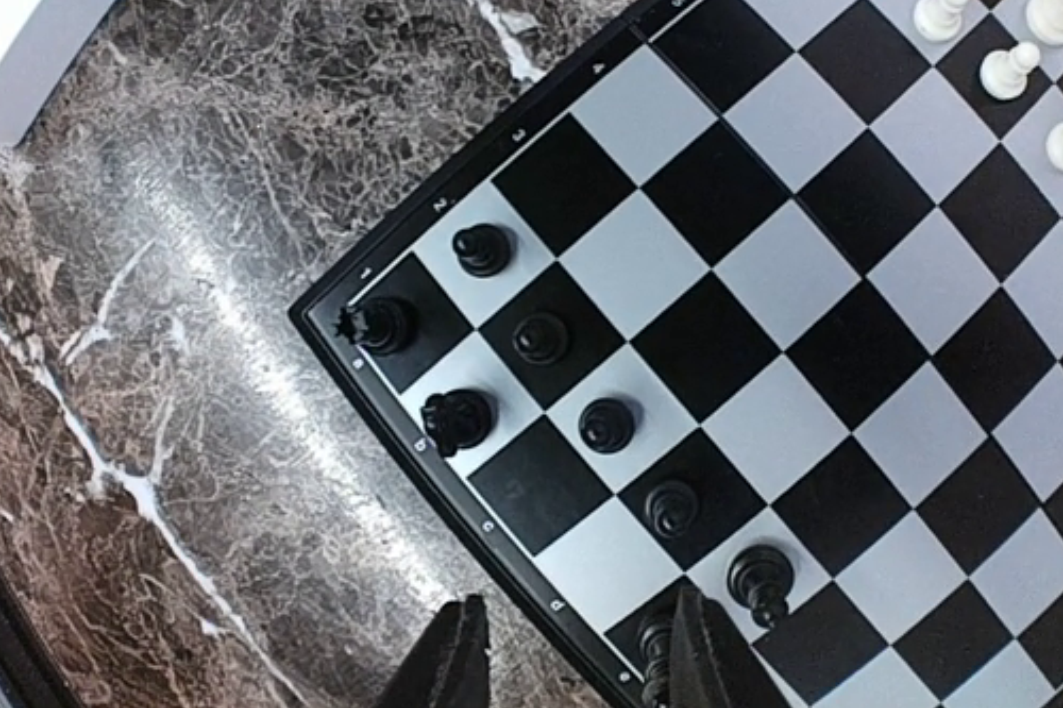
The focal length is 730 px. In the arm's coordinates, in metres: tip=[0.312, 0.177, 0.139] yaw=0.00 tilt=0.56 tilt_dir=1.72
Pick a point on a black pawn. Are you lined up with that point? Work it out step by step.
Black pawn: pixel (760, 581)
Going straight down, the gripper lands at: (618, 485)
Gap right in the image ≈ 0.040 m
Gap up in the image ≈ -0.026 m
Image right, in the arm's axes = (cos(yaw), sin(yaw)) = (cos(0.00), sin(0.00)) = (1.000, 0.000)
Image up, in the arm's axes = (-sin(yaw), cos(yaw)) = (0.000, 1.000)
Move = gap right × image right + gap up × image up = 0.040 × (1.000, 0.000) + (-0.026) × (0.000, 1.000) = (0.040, -0.026) m
Goal = tip + move = (0.312, 0.177) + (0.040, -0.026) = (0.352, 0.151) m
Distance to move = √(0.040² + (-0.026)²) = 0.048 m
Lined up (within 0.02 m)? 0.048 ≥ 0.02, so no
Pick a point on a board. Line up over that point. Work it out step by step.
Board: pixel (821, 256)
Going straight down, the gripper lands at: (618, 485)
Gap right in the image ≈ 0.060 m
Gap up in the image ≈ 0.065 m
Image right, in the arm's axes = (cos(yaw), sin(yaw)) = (cos(0.00), sin(0.00)) = (1.000, 0.000)
Image up, in the arm's axes = (-sin(yaw), cos(yaw)) = (0.000, 1.000)
Move = gap right × image right + gap up × image up = 0.060 × (1.000, 0.000) + 0.065 × (0.000, 1.000) = (0.060, 0.065) m
Goal = tip + move = (0.312, 0.177) + (0.060, 0.065) = (0.372, 0.242) m
Distance to move = √(0.060² + 0.065²) = 0.088 m
Lined up already (within 0.02 m)? 0.088 ≥ 0.02, so no
